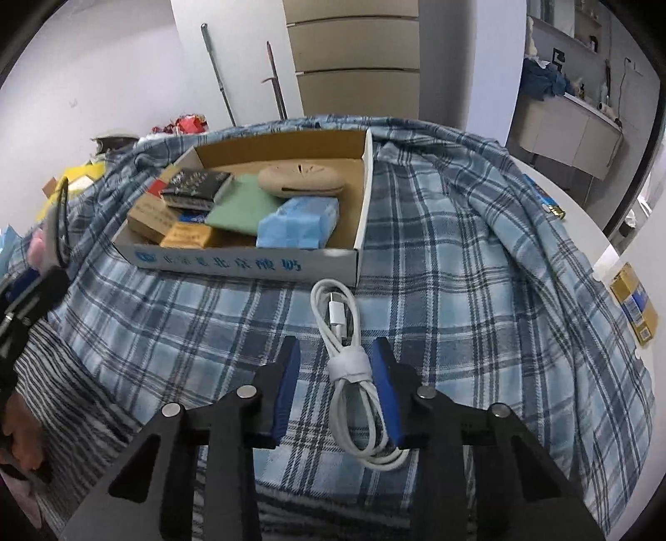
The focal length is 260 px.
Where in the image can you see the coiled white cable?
(345, 366)

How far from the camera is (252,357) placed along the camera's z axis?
15.7 centimetres

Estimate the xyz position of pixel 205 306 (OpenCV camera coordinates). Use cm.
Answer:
(-9.9, 2.3, 18.3)

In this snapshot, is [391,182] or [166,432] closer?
[166,432]

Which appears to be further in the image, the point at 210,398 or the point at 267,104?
the point at 267,104

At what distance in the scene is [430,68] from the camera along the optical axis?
3.266 feet

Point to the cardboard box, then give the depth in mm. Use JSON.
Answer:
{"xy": [249, 262], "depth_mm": 169}

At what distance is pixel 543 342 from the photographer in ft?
0.437

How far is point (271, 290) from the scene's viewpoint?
0.185 meters

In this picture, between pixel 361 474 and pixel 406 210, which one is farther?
pixel 406 210

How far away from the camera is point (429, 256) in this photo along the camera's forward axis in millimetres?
185

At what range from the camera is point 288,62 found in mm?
967

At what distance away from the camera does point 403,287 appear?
0.580 feet

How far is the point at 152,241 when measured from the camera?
0.219 m

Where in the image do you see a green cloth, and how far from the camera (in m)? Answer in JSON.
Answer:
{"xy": [241, 208], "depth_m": 0.212}

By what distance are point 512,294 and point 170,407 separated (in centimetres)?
20.7

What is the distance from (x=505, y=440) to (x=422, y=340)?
10.2cm

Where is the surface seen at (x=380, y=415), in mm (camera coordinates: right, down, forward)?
(26, 74, 121)

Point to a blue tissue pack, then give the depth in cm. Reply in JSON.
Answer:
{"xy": [297, 223], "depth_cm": 15.2}

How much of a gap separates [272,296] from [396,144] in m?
0.248

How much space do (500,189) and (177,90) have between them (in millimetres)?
3439
